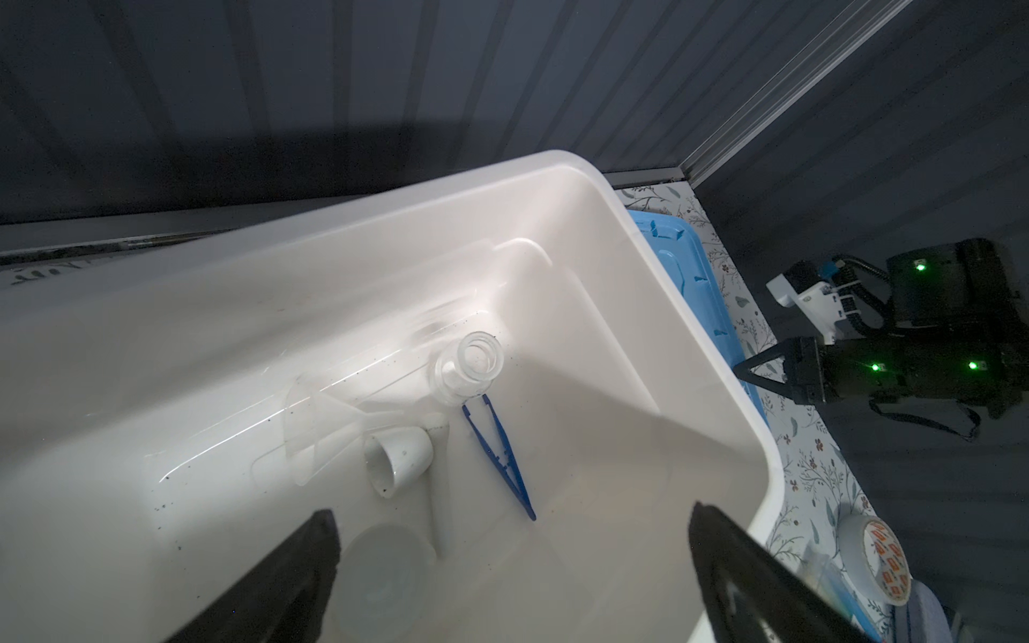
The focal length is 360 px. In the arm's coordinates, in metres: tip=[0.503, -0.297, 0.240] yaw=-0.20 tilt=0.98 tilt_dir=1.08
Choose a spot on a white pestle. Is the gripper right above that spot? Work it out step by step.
White pestle: at (437, 500)
Going straight down, the gripper lands at: (399, 520)
Error right in the picture ≈ 0.028 m
Error up in the picture ≈ 0.013 m
Picture right, in the arm's axes = (cos(yaw), sin(yaw)) = (cos(-0.20), sin(-0.20)) = (0.980, -0.199)
Picture up, in the arm's axes = (-sin(yaw), cos(yaw)) = (0.199, 0.980)
Move = error right * picture right + error up * picture up = 0.028 * (0.980, -0.199) + 0.013 * (0.199, 0.980) = (0.030, 0.007) m
Target = tip + move = (0.503, -0.297) + (0.030, 0.007) = (0.533, -0.290) m
Distance to move = sqrt(0.030^2 + 0.007^2) = 0.031 m
Lined up (within 0.02 m)? 0.031 >= 0.02, so no
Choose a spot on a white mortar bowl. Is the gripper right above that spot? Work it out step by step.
White mortar bowl: at (383, 568)
Going straight down, the gripper lands at: (399, 520)
Error right in the picture ≈ -0.006 m
Error up in the picture ≈ -0.029 m
Picture right, in the arm's axes = (cos(yaw), sin(yaw)) = (cos(-0.20), sin(-0.20)) = (0.980, -0.199)
Picture up, in the arm's axes = (-sin(yaw), cos(yaw)) = (0.199, 0.980)
Move = error right * picture right + error up * picture up = -0.006 * (0.980, -0.199) + (-0.029) * (0.199, 0.980) = (-0.012, -0.027) m
Target = tip + move = (0.503, -0.297) + (-0.012, -0.027) = (0.491, -0.324) m
Distance to move = sqrt((-0.012)^2 + (-0.027)^2) = 0.030 m
Lined up (within 0.02 m)? 0.030 >= 0.02, so no
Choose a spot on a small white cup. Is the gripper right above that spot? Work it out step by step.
Small white cup: at (398, 458)
Going straight down, the gripper lands at: (399, 520)
Error right in the picture ≈ -0.010 m
Error up in the picture ≈ 0.036 m
Picture right, in the arm's axes = (cos(yaw), sin(yaw)) = (cos(-0.20), sin(-0.20)) = (0.980, -0.199)
Picture up, in the arm's axes = (-sin(yaw), cos(yaw)) = (0.199, 0.980)
Move = error right * picture right + error up * picture up = -0.010 * (0.980, -0.199) + 0.036 * (0.199, 0.980) = (-0.003, 0.037) m
Target = tip + move = (0.503, -0.297) + (-0.003, 0.037) = (0.500, -0.260) m
Distance to move = sqrt((-0.003)^2 + 0.037^2) = 0.037 m
Lined up (within 0.02 m)? 0.037 >= 0.02, so no
